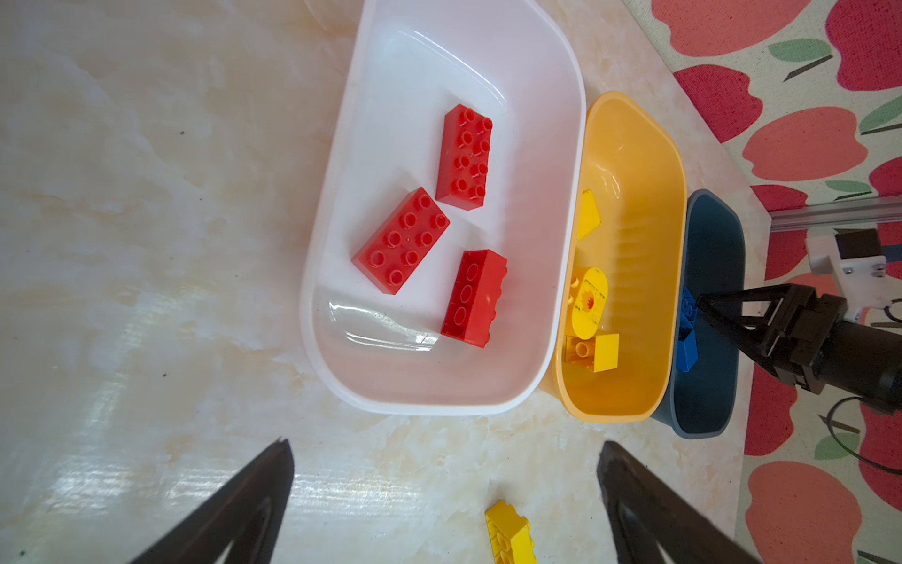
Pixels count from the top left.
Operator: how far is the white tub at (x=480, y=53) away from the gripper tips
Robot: about 25.6 centimeters
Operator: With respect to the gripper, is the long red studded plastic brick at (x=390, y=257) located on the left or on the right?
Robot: left
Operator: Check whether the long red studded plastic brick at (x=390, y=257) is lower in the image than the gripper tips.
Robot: no
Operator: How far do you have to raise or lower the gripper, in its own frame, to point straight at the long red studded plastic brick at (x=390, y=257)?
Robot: 0.8 centimeters up
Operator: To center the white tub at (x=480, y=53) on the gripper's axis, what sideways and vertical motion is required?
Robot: 3.1 centimeters right and 12.2 centimeters up
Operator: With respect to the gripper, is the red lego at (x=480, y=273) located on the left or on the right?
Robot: right
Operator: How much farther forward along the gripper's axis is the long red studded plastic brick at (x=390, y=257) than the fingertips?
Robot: about 12.4 centimeters
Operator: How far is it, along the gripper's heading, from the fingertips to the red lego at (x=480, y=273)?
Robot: about 14.2 centimeters
